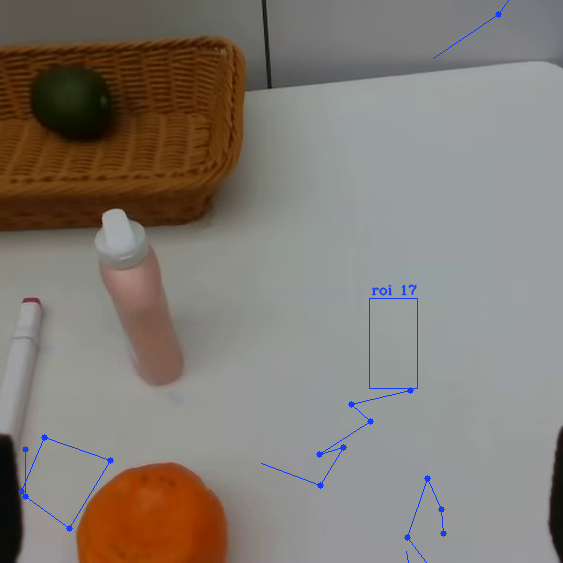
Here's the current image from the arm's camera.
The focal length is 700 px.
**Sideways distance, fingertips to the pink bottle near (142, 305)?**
2.7 inches to the left

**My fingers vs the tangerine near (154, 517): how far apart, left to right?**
2.2 inches to the left

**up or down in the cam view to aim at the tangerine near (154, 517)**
down

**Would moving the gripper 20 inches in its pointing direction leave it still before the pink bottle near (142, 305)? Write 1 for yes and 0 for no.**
0

